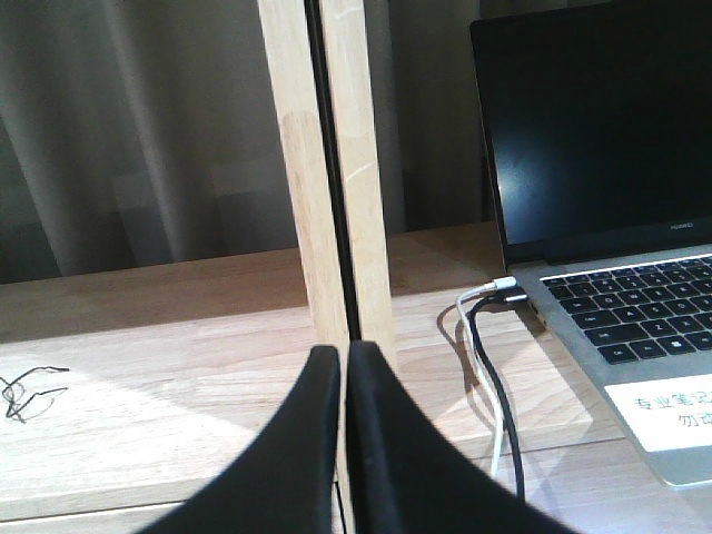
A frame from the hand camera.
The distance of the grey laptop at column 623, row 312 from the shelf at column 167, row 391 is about 33.0 centimetres.
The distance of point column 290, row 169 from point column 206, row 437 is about 19.5 centimetres.
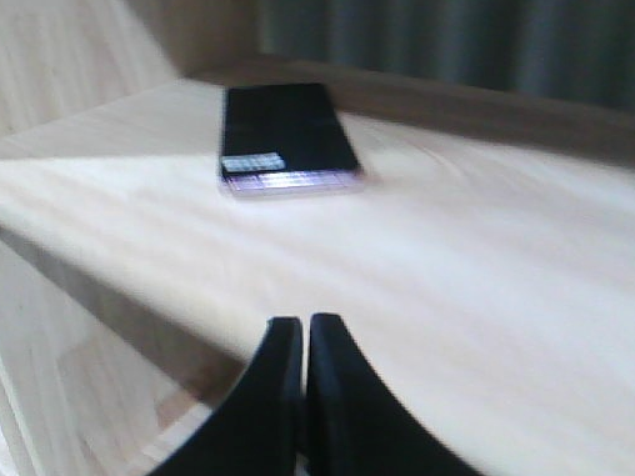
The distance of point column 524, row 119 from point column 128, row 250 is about 26.4 centimetres.
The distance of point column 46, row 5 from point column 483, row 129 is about 29.0 centimetres.
